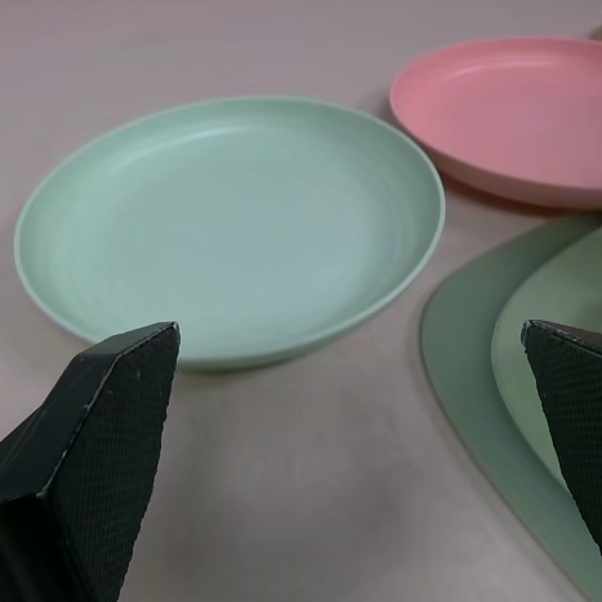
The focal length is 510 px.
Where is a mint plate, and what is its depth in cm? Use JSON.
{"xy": [231, 230], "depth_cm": 24.9}
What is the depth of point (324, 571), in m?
0.141
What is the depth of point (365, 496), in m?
0.155
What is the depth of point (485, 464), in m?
0.158
